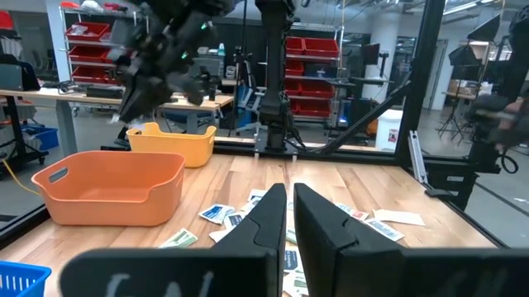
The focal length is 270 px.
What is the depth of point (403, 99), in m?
0.757
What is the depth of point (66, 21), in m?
4.257
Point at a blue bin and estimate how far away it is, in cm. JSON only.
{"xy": [25, 276], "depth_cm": 25.3}
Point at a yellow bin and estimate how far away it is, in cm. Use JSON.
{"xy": [153, 140], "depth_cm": 62.6}
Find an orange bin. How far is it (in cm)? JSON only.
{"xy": [105, 188], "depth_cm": 50.9}
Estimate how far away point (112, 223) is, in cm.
40.5
